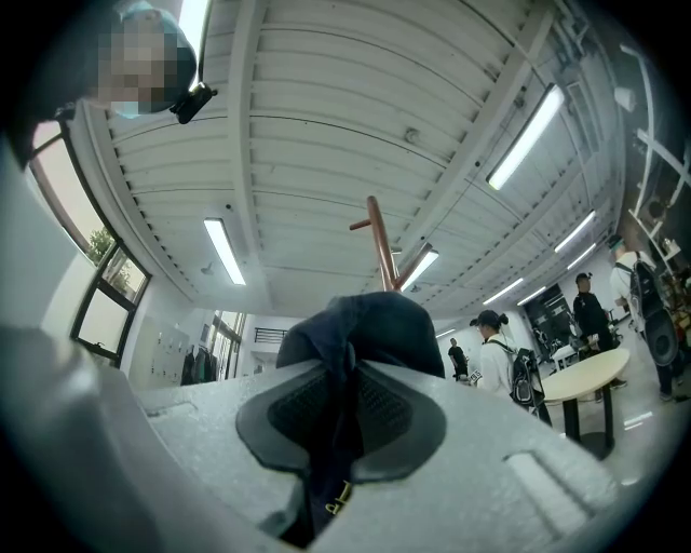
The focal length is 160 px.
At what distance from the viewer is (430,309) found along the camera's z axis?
4363mm

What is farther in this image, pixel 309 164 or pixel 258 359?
pixel 258 359

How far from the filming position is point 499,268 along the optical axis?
2.876 metres

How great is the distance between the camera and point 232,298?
3286 mm

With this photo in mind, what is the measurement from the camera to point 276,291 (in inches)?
121.65

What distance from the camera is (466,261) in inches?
106.76

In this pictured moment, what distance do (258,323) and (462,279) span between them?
272.33 inches

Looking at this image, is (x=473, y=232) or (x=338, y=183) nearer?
(x=338, y=183)

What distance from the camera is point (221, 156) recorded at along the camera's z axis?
107.8cm

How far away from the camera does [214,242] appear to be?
148.0 cm

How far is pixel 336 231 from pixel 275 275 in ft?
4.577

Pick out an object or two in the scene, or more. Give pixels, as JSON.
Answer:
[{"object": "cap", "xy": [367, 331]}]

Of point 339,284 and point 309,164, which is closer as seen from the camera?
point 309,164

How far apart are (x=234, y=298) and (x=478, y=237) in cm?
493.6

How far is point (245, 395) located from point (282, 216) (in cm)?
198.6

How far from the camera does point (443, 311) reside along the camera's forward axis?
15.391 ft

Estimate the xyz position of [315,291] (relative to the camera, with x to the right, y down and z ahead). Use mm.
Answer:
(-648, 264, 3223)

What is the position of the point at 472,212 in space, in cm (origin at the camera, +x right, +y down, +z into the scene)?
(166.9, -88.5, 179.9)
